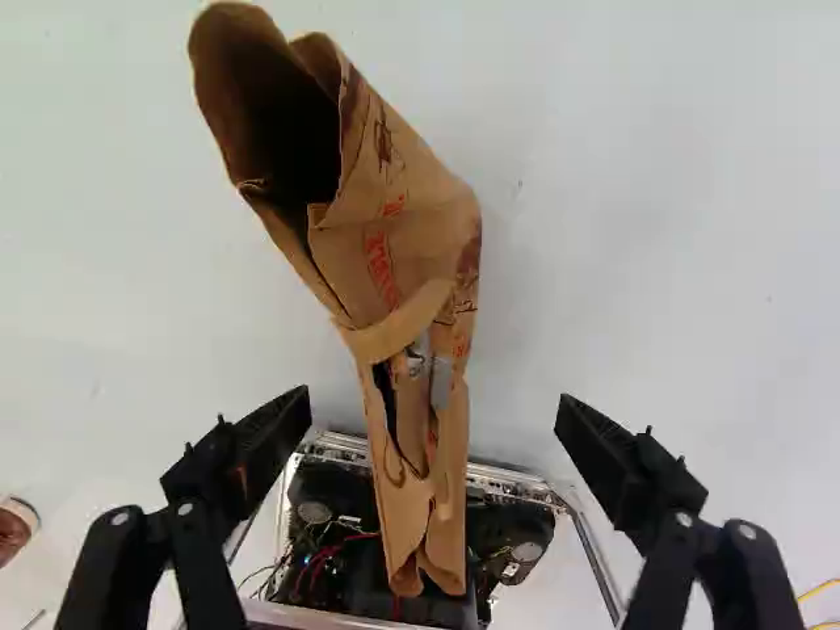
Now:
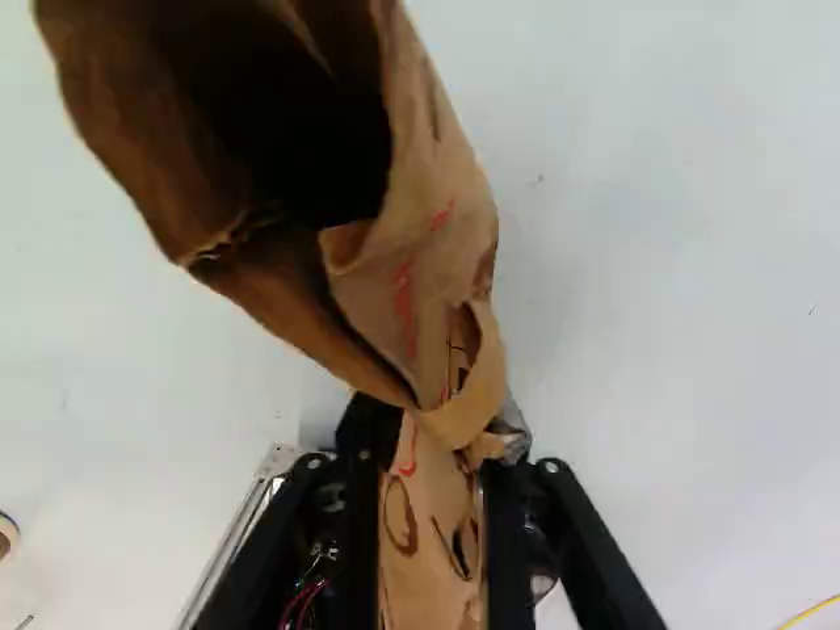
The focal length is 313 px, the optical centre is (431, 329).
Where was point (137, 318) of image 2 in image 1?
[170, 313]
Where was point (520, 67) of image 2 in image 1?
[497, 98]
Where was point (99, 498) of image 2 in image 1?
[120, 487]
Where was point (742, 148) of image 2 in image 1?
[688, 159]
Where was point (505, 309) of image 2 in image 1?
[493, 301]
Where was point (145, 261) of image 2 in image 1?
[180, 263]
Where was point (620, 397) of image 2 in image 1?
[599, 381]
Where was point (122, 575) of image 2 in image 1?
hidden
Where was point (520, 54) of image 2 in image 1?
[497, 88]
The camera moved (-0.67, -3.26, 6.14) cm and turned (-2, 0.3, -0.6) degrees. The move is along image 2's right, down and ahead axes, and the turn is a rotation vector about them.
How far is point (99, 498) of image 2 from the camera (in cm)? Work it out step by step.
Same point in image 1: (120, 487)
Lens distortion: too large to triangulate
Depth by eye ≈ 66.6 cm
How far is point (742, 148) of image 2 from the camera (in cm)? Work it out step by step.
Same point in image 1: (688, 159)
Lens distortion: too large to triangulate
Depth by eye ≈ 33.3 cm
